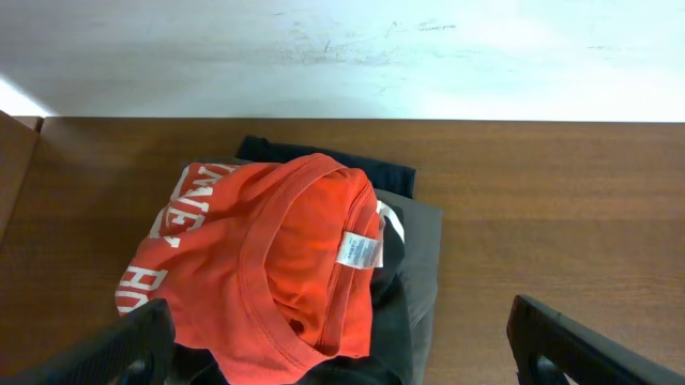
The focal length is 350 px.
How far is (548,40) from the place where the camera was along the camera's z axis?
35.9cm

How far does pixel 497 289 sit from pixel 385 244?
179 mm

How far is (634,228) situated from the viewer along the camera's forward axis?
453mm

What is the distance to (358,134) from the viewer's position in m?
0.49

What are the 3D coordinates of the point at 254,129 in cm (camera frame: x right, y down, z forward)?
(-12.7, -8.9, 49.2)

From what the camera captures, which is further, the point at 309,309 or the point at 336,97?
the point at 336,97

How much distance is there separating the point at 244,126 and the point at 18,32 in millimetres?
246

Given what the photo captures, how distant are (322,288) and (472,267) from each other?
22.5 centimetres

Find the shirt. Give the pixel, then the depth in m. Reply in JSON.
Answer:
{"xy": [269, 268], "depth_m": 0.281}

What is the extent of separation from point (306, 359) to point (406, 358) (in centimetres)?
10.2

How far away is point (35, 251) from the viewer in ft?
1.40

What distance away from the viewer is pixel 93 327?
1.311 feet

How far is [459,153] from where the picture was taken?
19.11 inches

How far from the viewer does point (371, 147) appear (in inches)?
19.18

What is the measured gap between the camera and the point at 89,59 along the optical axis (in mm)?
382

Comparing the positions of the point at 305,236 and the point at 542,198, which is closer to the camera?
the point at 305,236

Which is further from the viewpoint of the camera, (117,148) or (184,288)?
(117,148)

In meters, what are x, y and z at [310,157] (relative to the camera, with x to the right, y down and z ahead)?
(-0.032, -0.035, 0.342)
